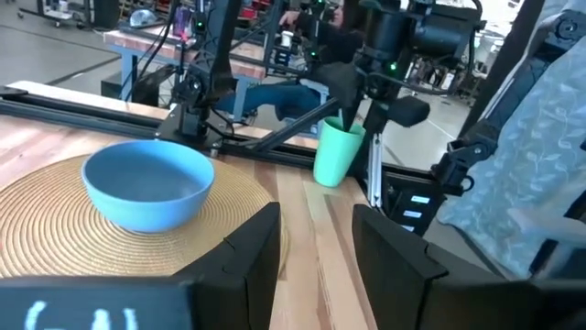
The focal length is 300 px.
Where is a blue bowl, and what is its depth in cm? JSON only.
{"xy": [147, 177], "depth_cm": 41.9}
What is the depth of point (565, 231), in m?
0.87
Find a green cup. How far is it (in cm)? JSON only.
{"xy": [341, 142], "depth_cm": 55.3}
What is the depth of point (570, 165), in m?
1.50
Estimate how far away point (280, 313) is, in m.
0.32
